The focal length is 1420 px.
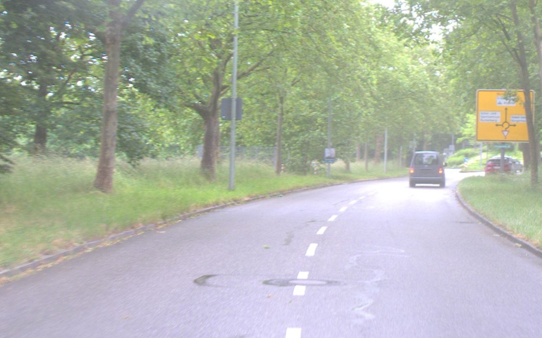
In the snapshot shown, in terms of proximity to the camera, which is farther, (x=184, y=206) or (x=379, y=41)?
(x=379, y=41)

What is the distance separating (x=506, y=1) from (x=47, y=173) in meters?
22.4

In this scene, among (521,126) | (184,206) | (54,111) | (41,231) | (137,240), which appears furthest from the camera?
(521,126)

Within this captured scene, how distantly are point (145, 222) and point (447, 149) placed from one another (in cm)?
4380

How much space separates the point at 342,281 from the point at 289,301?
9.06 ft

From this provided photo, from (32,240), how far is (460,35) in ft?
136

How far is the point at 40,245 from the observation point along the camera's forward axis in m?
18.7

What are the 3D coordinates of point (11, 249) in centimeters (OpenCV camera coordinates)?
(-321, 99, 1759)

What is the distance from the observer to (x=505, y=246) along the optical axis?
2354 centimetres

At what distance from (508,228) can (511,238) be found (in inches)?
135

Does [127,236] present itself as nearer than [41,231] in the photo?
No

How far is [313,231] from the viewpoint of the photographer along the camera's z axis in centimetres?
2551

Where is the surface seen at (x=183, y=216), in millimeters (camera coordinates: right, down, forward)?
(-1923, 1035, 31271)

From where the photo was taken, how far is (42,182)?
3248 centimetres

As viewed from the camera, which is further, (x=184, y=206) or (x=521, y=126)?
(x=521, y=126)

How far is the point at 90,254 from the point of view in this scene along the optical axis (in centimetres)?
1983

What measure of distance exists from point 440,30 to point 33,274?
142 feet

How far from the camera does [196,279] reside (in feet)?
53.4

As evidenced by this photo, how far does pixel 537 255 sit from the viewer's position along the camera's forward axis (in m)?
21.5

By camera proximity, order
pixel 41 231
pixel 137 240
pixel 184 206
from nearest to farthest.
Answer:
pixel 41 231 → pixel 137 240 → pixel 184 206

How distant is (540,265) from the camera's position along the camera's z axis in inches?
783

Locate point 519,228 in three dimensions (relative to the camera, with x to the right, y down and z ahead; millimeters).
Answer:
(4930, 1182, 28317)

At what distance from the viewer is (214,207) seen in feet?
120
